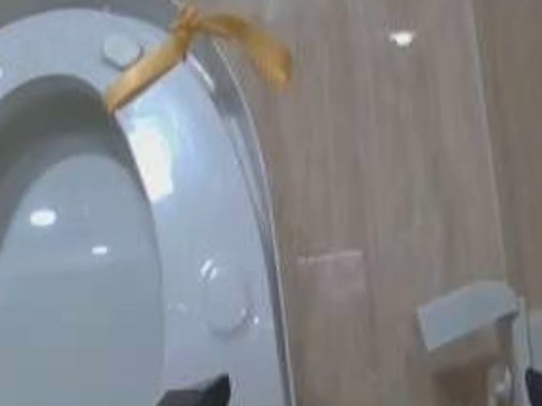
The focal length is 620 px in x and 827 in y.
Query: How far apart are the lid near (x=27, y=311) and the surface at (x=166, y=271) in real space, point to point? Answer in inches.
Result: Roughly 6.0 inches in a straight line.
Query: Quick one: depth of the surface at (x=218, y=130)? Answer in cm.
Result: It's 52.1 centimetres away.
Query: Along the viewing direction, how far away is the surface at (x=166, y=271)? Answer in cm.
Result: The camera is 47.0 centimetres from the surface at (x=166, y=271).
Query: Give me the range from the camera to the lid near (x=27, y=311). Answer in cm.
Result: The depth is 54.9 centimetres.
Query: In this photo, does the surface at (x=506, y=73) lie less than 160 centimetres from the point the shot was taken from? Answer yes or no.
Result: Yes
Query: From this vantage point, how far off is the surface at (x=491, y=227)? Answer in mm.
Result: It's roughly 750 millimetres from the lens.
